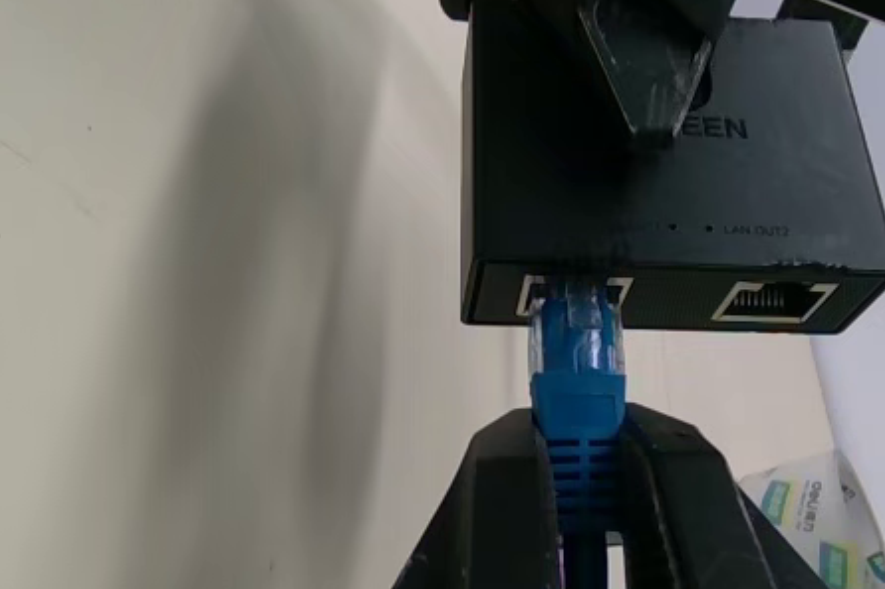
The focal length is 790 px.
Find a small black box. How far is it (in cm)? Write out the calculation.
Position in the image: (749, 227)
Endpoints: (464, 161), (872, 171)
Size in pixels = √((872 − 464)² + (171 − 161)²) = 408 px
Actual size ≈ 5.8 cm
Depth = focal length × actual size ÷ size in pixels = 790 × 5.8 ÷ 408 = 11.2 cm
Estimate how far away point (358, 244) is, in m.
0.23
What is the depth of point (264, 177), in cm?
21.2
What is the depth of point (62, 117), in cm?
16.5
